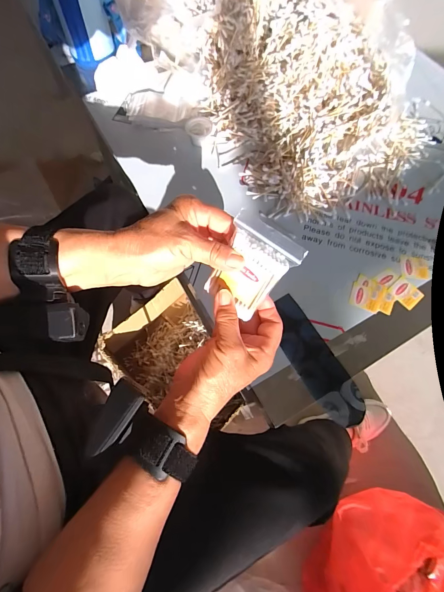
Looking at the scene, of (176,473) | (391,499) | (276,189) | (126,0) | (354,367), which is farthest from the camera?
(391,499)

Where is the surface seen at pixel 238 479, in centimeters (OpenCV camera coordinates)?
(1.9, 22.1, 36.0)

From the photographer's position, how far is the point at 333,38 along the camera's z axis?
55.3cm

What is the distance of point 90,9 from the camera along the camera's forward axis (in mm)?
586

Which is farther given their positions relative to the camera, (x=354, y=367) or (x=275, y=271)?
(x=354, y=367)

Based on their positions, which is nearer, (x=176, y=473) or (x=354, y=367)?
(x=176, y=473)

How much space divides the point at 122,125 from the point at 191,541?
0.680 m

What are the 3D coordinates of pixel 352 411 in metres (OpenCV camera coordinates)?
(0.173, 0.153, 0.398)

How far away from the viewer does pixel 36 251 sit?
0.235 meters

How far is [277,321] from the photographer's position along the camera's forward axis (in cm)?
30.2

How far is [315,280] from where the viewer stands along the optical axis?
467 millimetres

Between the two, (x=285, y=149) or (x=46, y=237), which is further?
(x=285, y=149)

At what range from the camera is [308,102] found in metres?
0.575

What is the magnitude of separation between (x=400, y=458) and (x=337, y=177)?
2.430 ft

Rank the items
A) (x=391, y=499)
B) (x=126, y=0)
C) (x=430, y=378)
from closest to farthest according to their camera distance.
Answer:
(x=126, y=0) < (x=391, y=499) < (x=430, y=378)

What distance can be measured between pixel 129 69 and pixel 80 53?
0.108 metres

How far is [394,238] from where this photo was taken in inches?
19.78

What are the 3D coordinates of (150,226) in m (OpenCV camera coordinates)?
(-0.060, -0.059, 0.251)

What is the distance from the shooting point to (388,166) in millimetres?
554

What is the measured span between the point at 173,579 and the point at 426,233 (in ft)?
1.962

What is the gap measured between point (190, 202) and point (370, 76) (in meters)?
0.566

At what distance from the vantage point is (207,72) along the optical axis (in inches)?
23.85

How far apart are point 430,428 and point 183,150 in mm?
957
